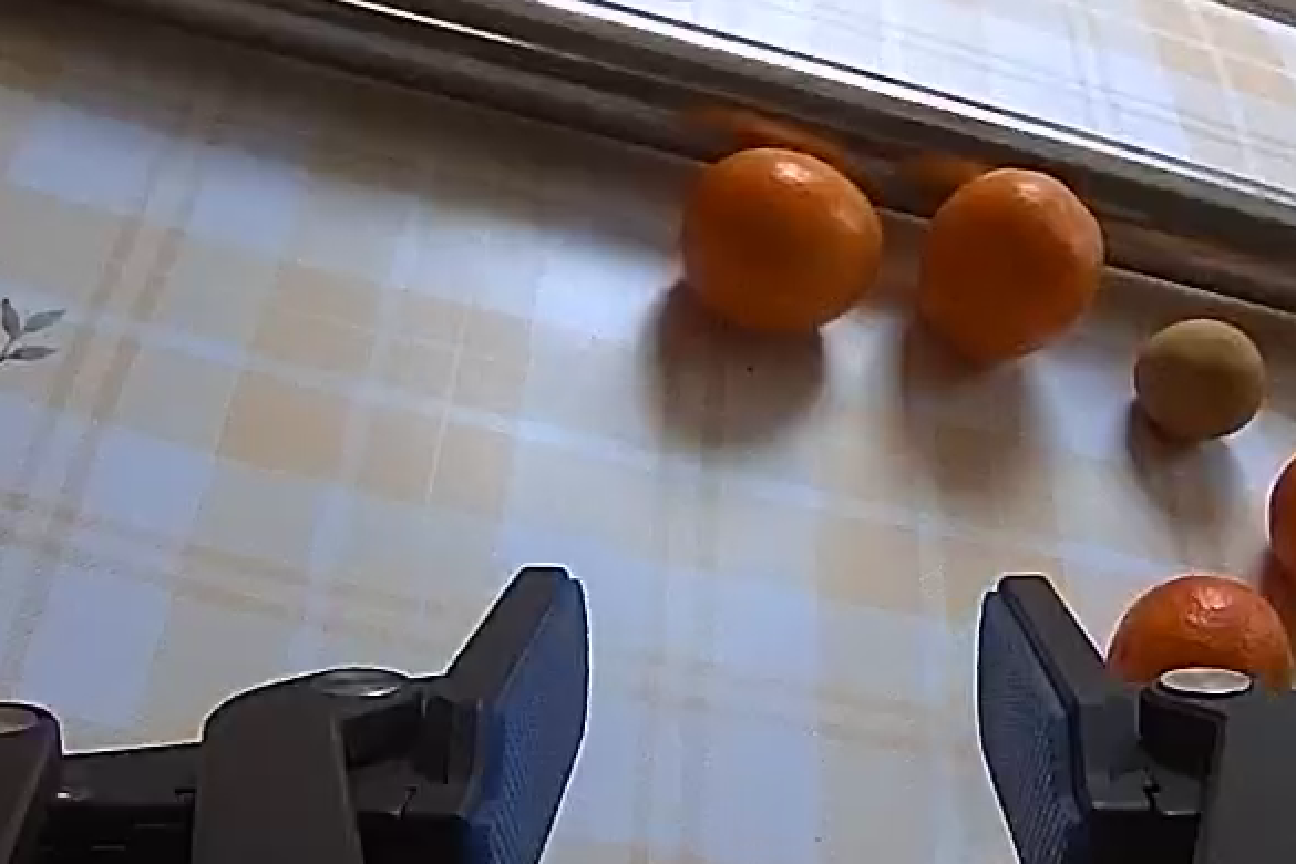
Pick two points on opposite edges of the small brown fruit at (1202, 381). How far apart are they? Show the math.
Physical size ≈ 2.9 cm
Edges: (1131, 393), (1265, 371)
Apparent size = √((1265 - 1131)² + (393 - 371)²) = 136 px
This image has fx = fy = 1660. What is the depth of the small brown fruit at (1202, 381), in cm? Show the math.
Distance from the camera = focal length × physical size / apparent size = 1660 × 2.9 / 136 = 35.4 cm
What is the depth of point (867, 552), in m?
0.29
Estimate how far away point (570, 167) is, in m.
0.35
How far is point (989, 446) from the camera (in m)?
0.33
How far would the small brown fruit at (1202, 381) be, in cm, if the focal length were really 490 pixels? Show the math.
Distance from the camera = focal length × physical size / apparent size = 490 × 2.9 / 136 = 10.4 cm
